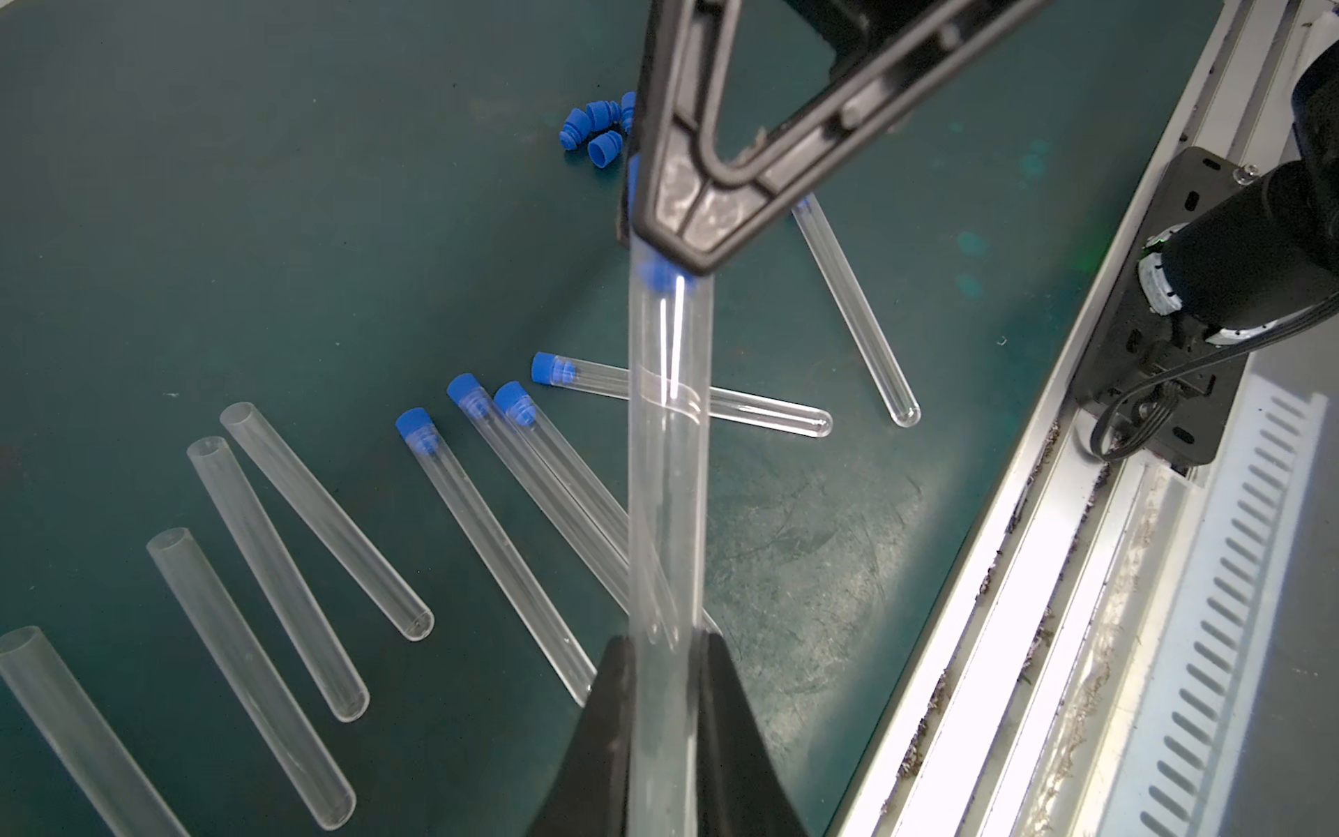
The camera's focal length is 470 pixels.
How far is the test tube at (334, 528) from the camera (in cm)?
24.0
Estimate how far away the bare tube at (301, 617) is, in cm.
22.6
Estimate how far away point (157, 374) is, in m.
0.247
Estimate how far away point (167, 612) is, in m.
0.214
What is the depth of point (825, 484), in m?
0.237
